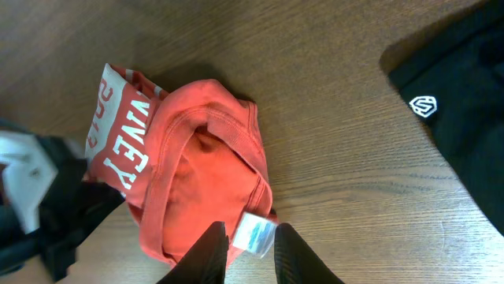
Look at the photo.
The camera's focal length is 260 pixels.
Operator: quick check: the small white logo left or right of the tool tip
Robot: For the small white logo, it's right.
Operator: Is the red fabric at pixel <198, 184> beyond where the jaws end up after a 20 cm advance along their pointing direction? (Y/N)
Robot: N
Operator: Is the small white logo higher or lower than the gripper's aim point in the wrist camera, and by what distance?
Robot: 2.0 cm up.
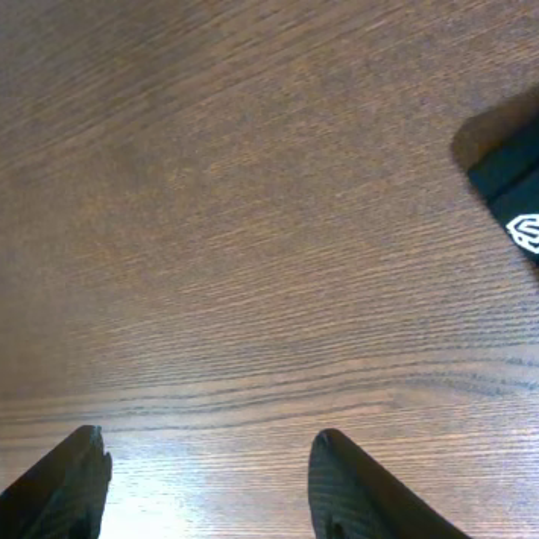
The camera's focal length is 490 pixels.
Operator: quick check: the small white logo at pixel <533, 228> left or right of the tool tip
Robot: For the small white logo at pixel <533, 228>, it's right.
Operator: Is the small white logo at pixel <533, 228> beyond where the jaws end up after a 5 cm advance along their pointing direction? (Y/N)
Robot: Y
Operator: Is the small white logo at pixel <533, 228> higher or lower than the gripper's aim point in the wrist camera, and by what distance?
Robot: 0.8 cm up.
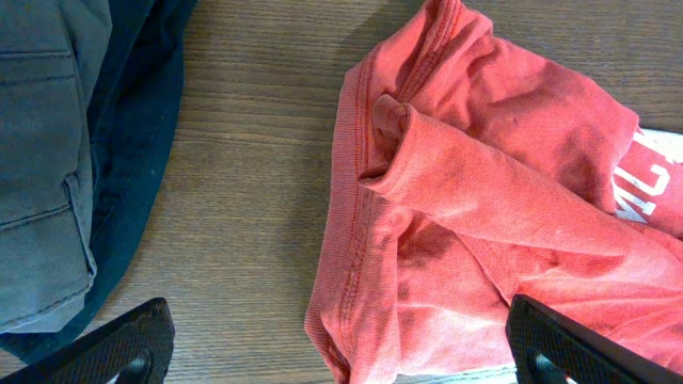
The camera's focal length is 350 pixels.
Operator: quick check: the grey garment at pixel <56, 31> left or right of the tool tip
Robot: For the grey garment, it's left.
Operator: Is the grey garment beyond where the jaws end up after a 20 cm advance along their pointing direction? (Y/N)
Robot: N
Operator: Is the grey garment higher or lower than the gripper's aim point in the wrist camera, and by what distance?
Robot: 7.0 cm up.
